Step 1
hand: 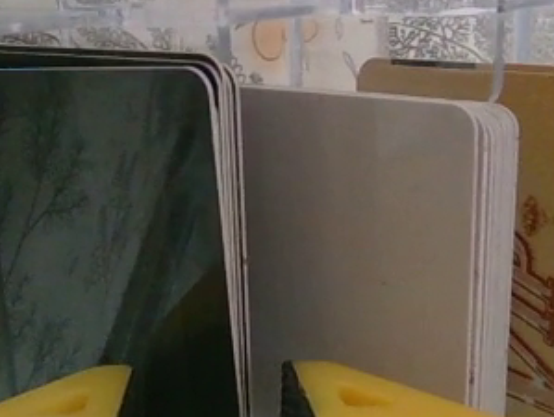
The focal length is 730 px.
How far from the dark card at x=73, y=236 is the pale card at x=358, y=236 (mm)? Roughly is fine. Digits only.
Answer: 37
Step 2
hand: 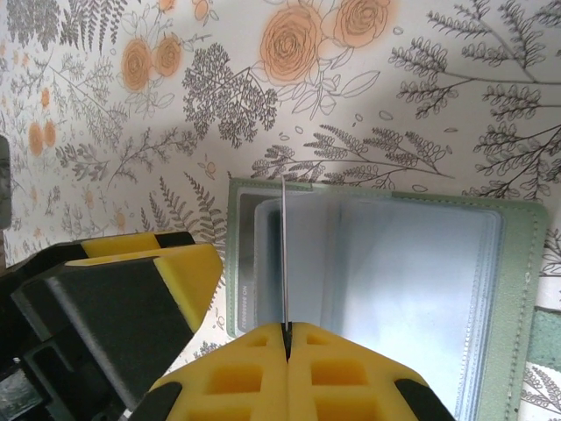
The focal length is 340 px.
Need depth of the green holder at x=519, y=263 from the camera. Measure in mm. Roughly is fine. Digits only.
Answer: 133
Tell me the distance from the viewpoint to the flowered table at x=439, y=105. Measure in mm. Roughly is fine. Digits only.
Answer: 145
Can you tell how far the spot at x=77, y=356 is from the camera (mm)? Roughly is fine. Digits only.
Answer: 121
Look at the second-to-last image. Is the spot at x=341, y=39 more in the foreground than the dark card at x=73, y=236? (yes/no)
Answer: No
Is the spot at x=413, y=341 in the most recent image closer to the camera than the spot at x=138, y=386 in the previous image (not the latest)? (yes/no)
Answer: No
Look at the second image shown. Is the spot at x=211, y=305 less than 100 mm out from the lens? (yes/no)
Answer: No
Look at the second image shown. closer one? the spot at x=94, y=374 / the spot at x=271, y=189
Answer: spot at x=94, y=374
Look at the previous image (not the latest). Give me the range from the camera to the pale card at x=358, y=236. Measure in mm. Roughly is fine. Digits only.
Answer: 95
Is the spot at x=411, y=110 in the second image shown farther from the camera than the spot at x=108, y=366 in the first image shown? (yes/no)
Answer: Yes
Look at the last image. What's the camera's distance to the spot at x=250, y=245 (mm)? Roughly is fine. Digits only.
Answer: 209
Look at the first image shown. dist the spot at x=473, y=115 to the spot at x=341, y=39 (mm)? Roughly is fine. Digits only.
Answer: 103
